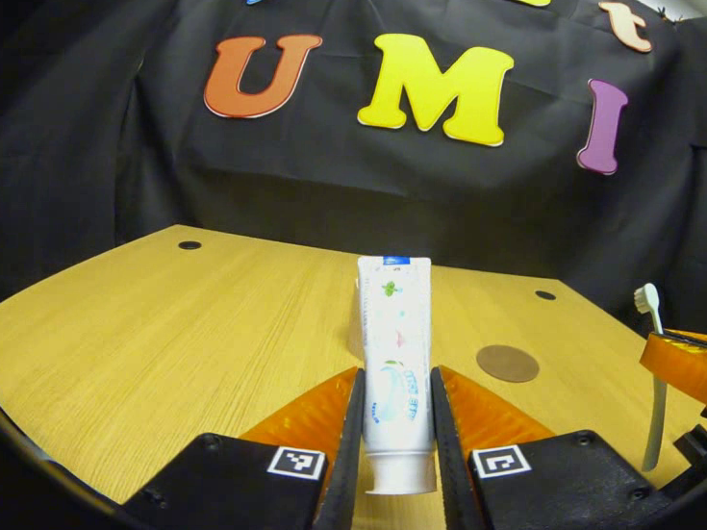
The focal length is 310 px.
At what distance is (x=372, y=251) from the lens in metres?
0.72

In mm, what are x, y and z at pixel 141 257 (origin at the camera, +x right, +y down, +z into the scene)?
(-429, -10, 512)

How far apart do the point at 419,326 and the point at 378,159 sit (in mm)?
575

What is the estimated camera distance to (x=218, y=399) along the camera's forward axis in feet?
0.80

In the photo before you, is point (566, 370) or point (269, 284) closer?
point (566, 370)

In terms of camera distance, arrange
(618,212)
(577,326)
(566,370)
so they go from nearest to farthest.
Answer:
(566,370) < (577,326) < (618,212)

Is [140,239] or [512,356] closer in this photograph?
[512,356]

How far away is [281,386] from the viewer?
11.02 inches

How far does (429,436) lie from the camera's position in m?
0.11

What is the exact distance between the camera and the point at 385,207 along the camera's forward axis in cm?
66.8

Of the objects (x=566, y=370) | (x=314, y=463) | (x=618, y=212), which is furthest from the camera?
(x=618, y=212)

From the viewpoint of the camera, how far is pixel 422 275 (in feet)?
0.45

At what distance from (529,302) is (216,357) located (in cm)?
56.2

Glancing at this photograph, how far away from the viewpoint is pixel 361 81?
579mm

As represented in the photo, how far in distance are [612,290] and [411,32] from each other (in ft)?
3.04

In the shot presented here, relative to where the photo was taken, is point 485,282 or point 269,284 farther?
point 485,282

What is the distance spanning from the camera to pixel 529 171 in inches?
23.35

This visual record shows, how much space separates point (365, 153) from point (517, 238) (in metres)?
0.43

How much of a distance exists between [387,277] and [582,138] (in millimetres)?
762

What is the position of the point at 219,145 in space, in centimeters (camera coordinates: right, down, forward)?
(-33.3, -31.5, 64.1)

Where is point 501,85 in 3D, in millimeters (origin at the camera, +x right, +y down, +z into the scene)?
(328, -476, 537)

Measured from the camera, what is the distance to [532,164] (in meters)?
0.59

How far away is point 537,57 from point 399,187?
550 millimetres
